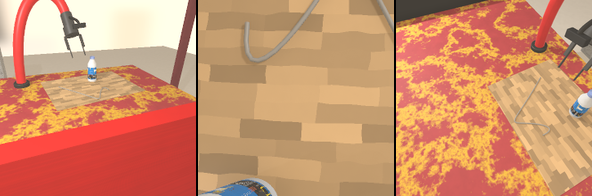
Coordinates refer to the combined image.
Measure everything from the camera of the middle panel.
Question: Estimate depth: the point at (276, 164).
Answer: About 0.326 meters from the camera.

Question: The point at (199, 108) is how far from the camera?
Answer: Looks like 0.349 meters.

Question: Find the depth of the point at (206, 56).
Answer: 0.355 meters, roughly.

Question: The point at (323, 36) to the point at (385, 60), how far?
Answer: About 0.068 meters apart.

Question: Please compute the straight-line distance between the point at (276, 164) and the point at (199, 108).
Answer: They're about 0.099 meters apart.

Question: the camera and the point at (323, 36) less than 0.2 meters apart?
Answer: Nope

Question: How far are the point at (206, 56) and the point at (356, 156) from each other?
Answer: Around 0.186 meters, point to point.

